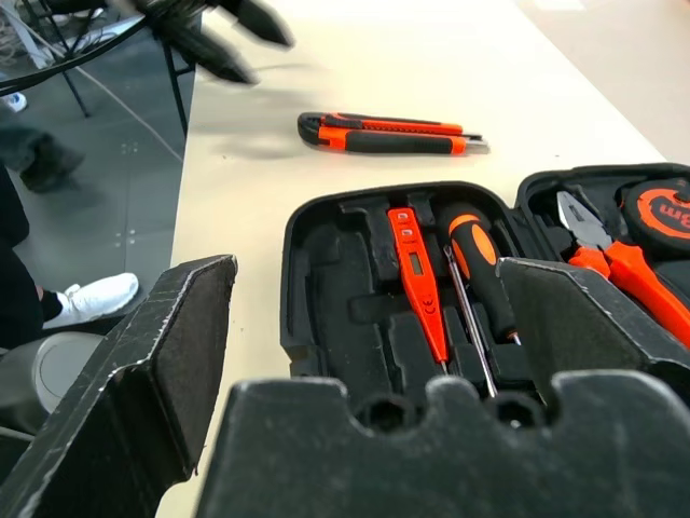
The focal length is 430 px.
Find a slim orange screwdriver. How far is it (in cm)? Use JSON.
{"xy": [415, 274], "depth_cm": 24.5}
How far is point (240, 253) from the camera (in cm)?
28.5
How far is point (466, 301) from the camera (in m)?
0.234
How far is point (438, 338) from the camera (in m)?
0.220
